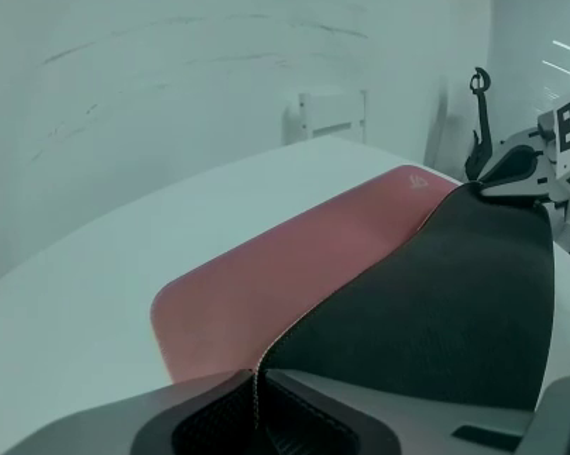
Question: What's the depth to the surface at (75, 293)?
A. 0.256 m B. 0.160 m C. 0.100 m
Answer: B

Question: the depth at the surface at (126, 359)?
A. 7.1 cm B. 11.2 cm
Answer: B

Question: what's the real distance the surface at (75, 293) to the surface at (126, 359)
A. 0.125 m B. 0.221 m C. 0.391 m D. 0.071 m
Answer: A

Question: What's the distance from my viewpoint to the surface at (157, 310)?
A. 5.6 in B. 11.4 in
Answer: A

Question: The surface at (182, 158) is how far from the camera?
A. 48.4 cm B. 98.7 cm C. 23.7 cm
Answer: A

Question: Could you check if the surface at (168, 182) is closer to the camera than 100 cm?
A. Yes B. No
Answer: A

